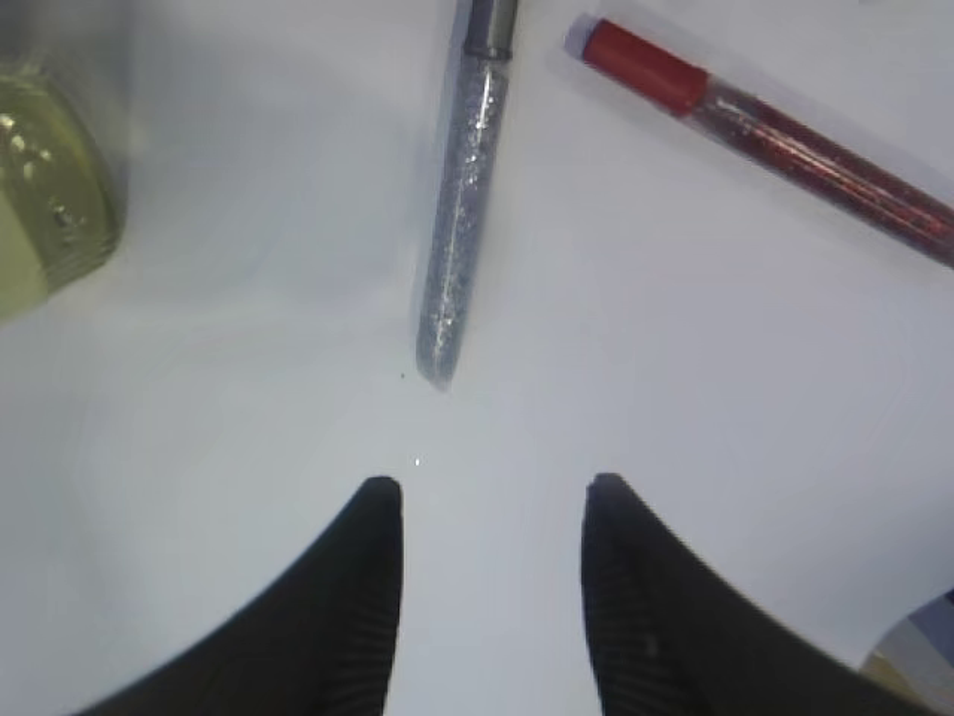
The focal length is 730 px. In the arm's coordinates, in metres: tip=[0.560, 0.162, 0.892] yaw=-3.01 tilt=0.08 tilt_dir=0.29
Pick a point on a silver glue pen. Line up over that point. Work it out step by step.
Silver glue pen: pixel (456, 224)
Where the gripper would land: (518, 294)
Error right in the image ≈ -0.019 m
Error up in the image ≈ 0.024 m
Image right, in the arm's axes = (cos(yaw), sin(yaw)) = (cos(-3.01), sin(-3.01)) = (-0.991, -0.131)
Image up, in the arm's axes = (-sin(yaw), cos(yaw)) = (0.131, -0.991)
Move = error right · image right + error up · image up = -0.019 · (-0.991, -0.131) + 0.024 · (0.131, -0.991) = (0.022, -0.021) m
Goal = tip + move = (0.560, 0.162) + (0.022, -0.021) = (0.582, 0.141) m
Length of the move = √(0.022² + (-0.021)²) = 0.030 m
Lined up before the move (within 0.02 m)? 0.030 ≥ 0.02, so no
